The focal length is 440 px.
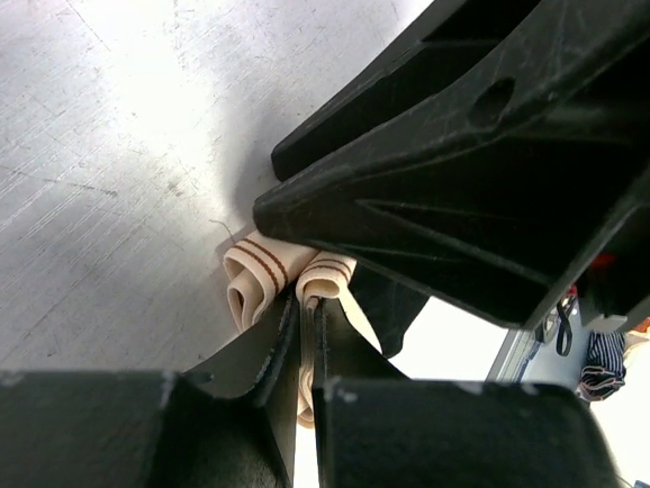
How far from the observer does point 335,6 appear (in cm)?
15.1

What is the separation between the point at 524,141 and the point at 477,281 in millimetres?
38

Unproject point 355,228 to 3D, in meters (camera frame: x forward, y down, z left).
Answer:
(0.106, -0.004, -0.007)

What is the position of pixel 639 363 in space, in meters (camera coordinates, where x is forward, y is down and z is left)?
(1.542, 0.425, -1.115)

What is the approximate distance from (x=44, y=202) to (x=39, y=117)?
0.060 feet

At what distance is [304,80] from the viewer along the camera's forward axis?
147 mm

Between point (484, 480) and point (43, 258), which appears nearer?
point (484, 480)

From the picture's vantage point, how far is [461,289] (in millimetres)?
98

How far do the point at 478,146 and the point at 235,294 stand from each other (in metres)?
0.090

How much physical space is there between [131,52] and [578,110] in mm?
96

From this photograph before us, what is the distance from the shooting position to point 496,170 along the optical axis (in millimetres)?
76

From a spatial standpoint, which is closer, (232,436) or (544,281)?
(232,436)

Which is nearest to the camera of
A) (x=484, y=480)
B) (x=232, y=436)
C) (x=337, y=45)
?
(x=484, y=480)

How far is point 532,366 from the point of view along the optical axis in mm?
491

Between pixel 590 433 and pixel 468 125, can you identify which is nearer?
pixel 590 433

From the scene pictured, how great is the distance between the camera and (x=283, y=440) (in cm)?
7.7

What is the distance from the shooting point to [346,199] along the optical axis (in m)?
0.101

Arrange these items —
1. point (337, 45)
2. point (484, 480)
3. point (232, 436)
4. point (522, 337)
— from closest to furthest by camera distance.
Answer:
point (484, 480) → point (232, 436) → point (337, 45) → point (522, 337)

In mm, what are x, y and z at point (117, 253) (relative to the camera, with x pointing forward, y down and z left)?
(112, 2, 53)

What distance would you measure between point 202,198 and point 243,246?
1.8 centimetres

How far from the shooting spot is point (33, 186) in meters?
0.095

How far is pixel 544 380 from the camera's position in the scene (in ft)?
1.867

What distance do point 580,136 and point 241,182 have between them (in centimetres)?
9.6
